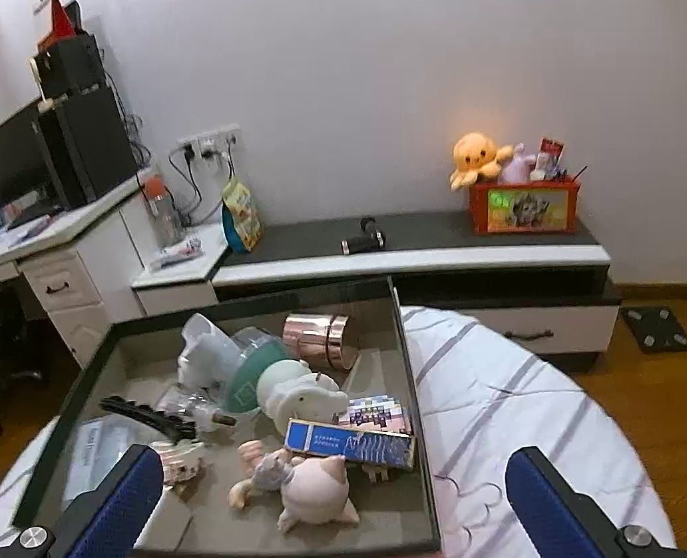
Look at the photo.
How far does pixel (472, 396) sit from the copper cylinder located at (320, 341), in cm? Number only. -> 12.3
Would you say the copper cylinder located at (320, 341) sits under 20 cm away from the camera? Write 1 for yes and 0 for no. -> 0
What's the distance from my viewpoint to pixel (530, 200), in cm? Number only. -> 108.0
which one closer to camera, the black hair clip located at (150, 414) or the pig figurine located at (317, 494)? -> pig figurine
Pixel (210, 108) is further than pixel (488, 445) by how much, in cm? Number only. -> 102.1
